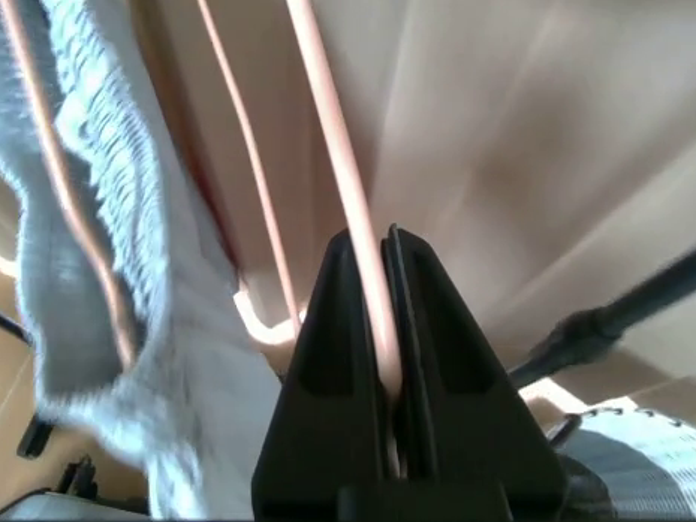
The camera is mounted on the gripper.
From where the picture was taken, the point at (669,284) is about 0.26 m away.
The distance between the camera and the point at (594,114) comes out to 0.41 m.
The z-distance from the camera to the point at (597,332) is 0.31 m.
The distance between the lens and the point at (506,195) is 0.53 m.
